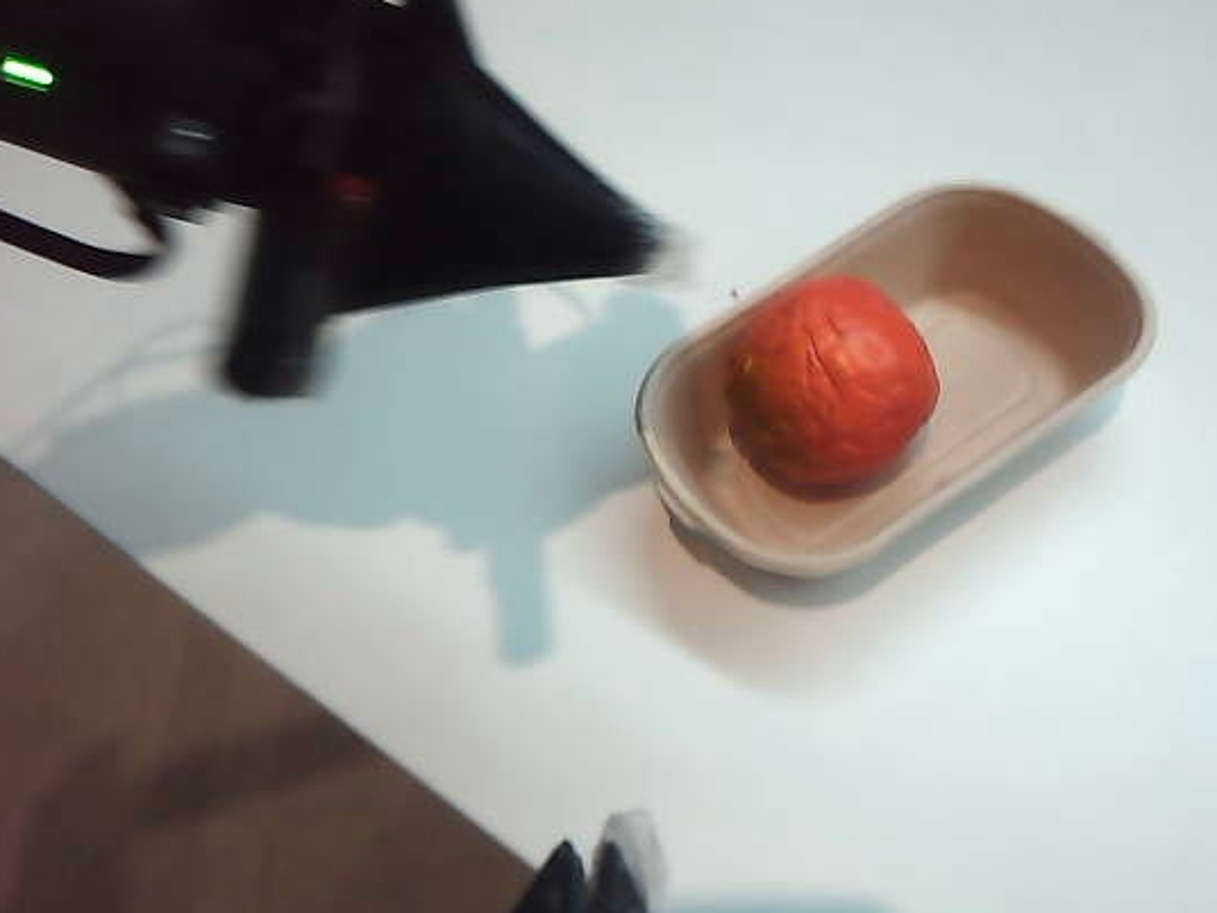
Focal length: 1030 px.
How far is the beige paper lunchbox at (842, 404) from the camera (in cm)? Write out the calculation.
Real size ≈ 19.1 cm
Endpoints: (675, 516), (1091, 239)
Apparent size = sqrt((1091 - 675)^2 + (516 - 239)^2) = 500 px
Distance = focal length * real size / apparent size = 1030 * 19.1 / 500 = 39.3 cm
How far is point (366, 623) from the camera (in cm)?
39.5
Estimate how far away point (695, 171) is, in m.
0.498
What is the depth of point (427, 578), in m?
0.403
